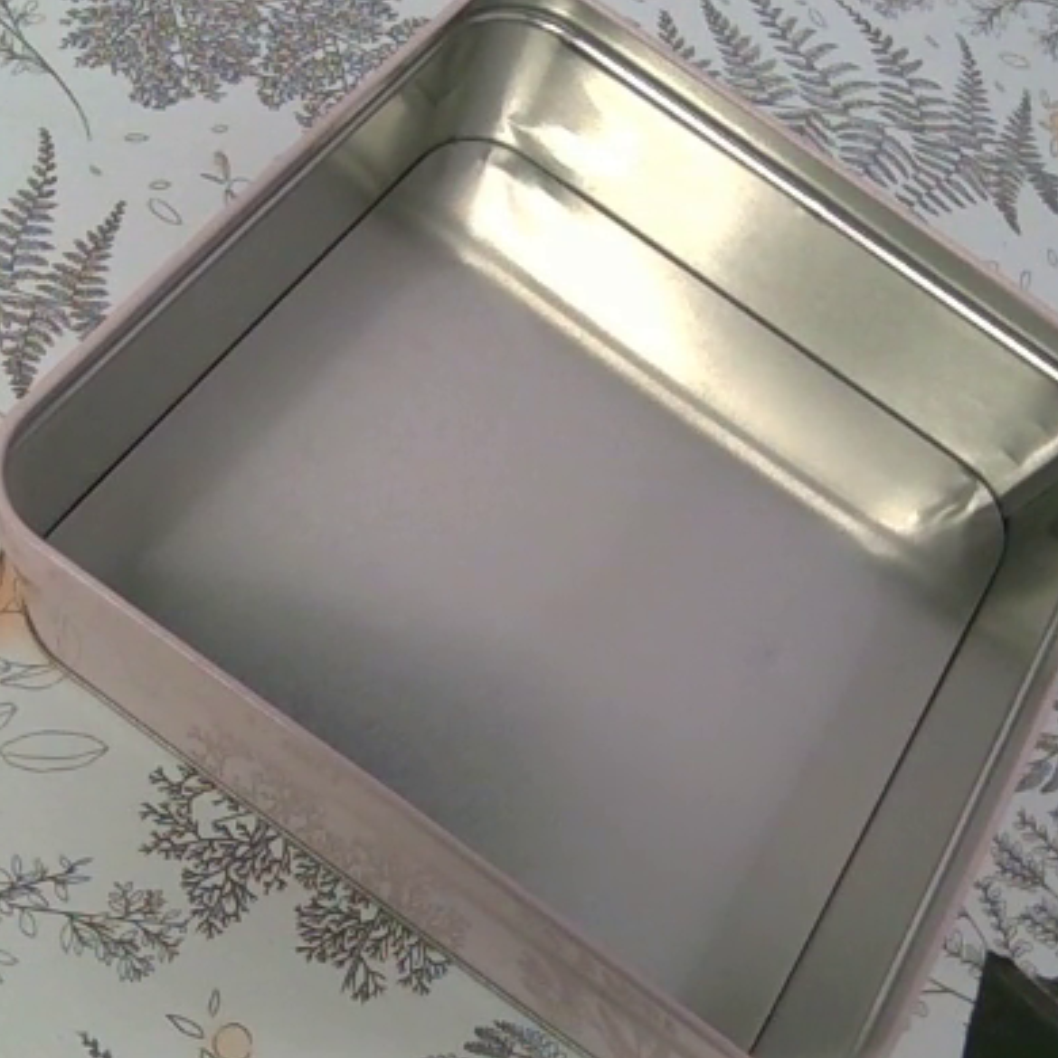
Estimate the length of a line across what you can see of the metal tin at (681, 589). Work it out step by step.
Physical size ≈ 18.6 cm
Opposite edges: (186, 249), (996, 805)
Size in the image = sqrt((996 - 186)^2 + (805 - 249)^2) = 982 px
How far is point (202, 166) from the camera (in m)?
0.29
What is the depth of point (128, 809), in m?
0.23
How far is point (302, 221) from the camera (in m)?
0.25
